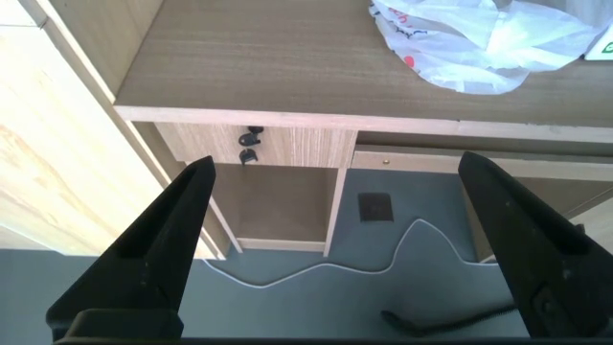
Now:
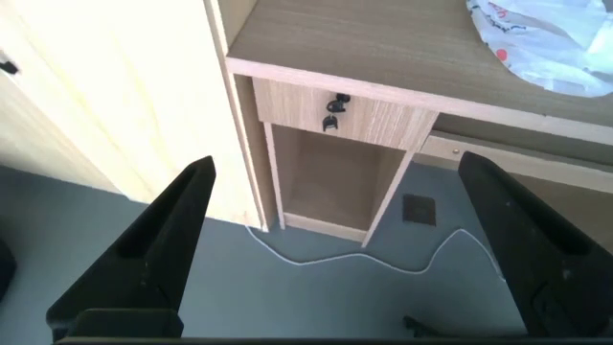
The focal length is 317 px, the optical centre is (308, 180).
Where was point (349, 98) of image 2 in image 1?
[262, 129]
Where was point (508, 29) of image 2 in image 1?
[411, 34]
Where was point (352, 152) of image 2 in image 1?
hidden
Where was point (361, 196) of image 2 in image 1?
[314, 207]
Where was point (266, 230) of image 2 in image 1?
[223, 258]
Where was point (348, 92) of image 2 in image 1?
[258, 124]
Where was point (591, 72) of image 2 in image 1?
[495, 70]
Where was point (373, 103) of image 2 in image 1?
[288, 131]
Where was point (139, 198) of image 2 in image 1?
[75, 252]
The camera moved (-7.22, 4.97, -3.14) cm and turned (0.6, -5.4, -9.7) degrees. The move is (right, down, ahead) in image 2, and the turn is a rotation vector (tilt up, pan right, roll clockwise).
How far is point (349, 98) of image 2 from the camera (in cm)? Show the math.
Same point in image 1: (262, 129)
Lens distortion: small
Without the rotation = (262, 129) rotated by (-0.6, 5.4, 9.7) degrees = (301, 128)
Disparity in x = 301 − 349 = -48 px
Pixels from centre = 301 − 308 = -7 px
Depth = (focal length × move right − pixels from centre × move ahead) ÷ disparity = (317 × (-7.22) − (-7) × (-3.14)) ÷ (-48) = (-2288.74 − 21.98) ÷ (-48) = -2310.72 ÷ (-48) = 48.1 cm
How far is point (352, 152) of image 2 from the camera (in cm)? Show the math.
Same point in image 1: hidden, so can't triangulate
Depth by eye ≈ 106.9 cm
